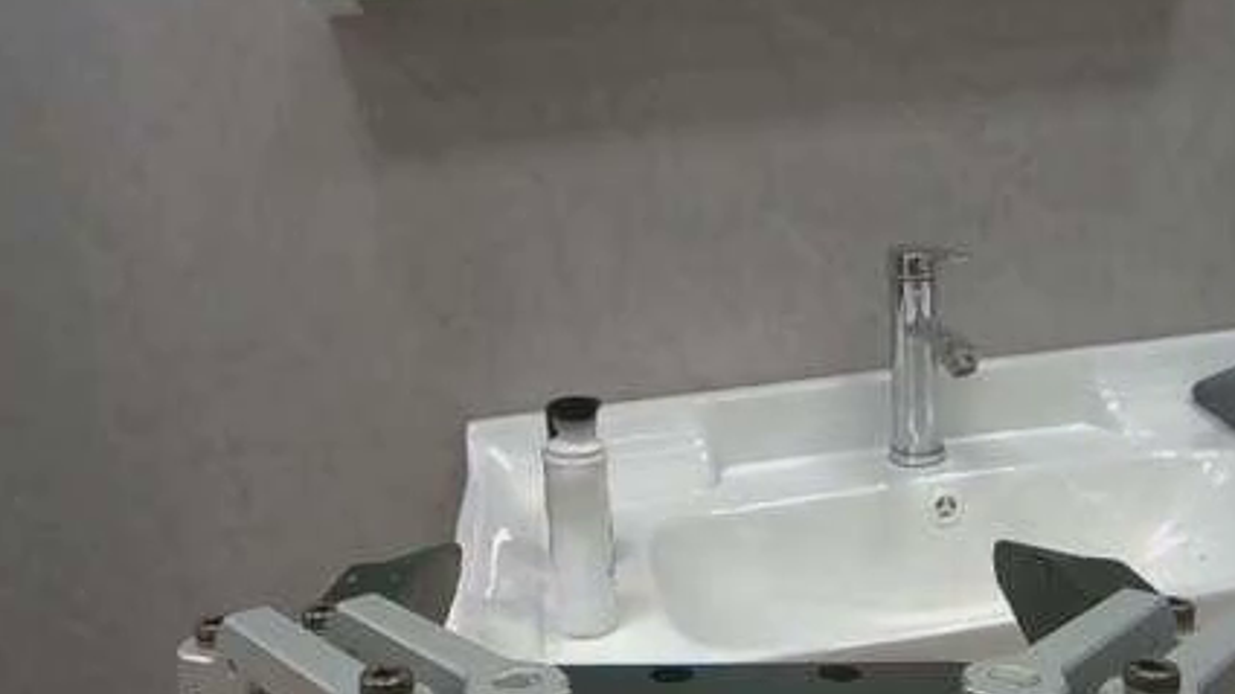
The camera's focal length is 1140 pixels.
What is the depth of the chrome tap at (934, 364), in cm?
101.1
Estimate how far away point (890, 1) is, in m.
1.021
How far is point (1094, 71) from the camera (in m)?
1.056
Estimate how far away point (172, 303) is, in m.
0.977
